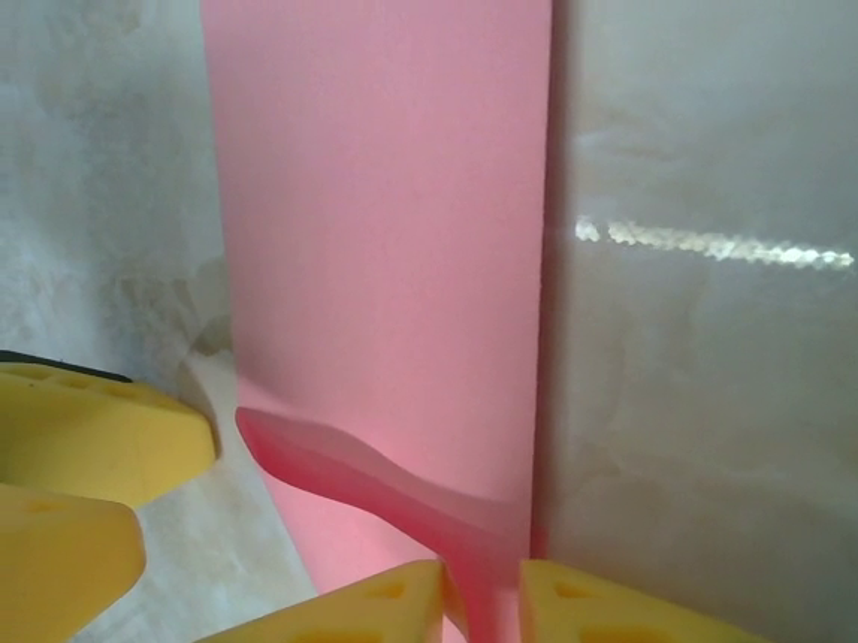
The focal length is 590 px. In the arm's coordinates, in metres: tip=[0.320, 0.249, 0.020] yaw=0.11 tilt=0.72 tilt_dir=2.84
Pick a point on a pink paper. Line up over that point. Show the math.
Pink paper: pixel (380, 126)
Spot straight below the gripper: (516, 564)
Error right in the image: about -0.027 m
Error up in the image: about 0.073 m
Image right, in the arm's axes = (cos(yaw), sin(yaw)) = (cos(0.11), sin(0.11)) = (0.994, 0.110)
Image up, in the arm's axes = (-sin(yaw), cos(yaw)) = (-0.110, 0.994)
Move = error right * image right + error up * image up = -0.027 * (0.994, 0.110) + 0.073 * (-0.110, 0.994) = (-0.035, 0.070) m
Target = tip + move = (0.320, 0.249) + (-0.035, 0.070) = (0.285, 0.319) m
Length of the move = sqrt((-0.035)^2 + 0.070^2) = 0.078 m
Lined up before moving (within 0.02 m)? 0.078 >= 0.02, so no
